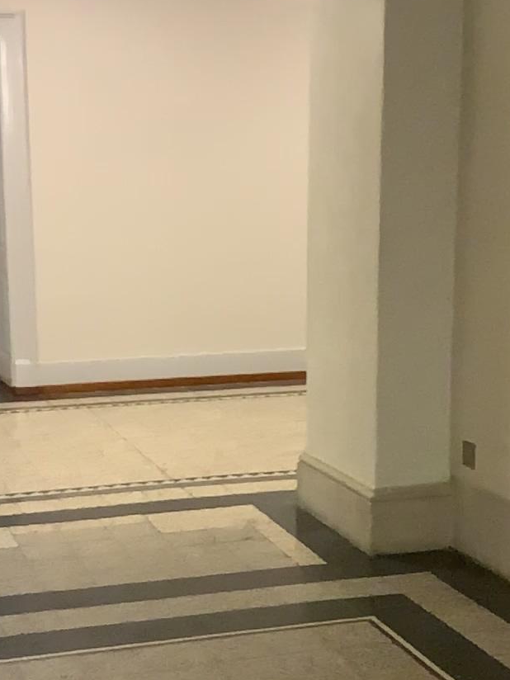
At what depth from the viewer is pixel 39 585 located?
4743 millimetres

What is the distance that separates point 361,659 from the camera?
13.4 feet

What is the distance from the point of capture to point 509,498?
4.90 meters

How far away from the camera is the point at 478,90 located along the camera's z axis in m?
4.99

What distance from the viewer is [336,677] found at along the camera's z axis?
3948 mm

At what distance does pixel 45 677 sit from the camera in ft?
12.8
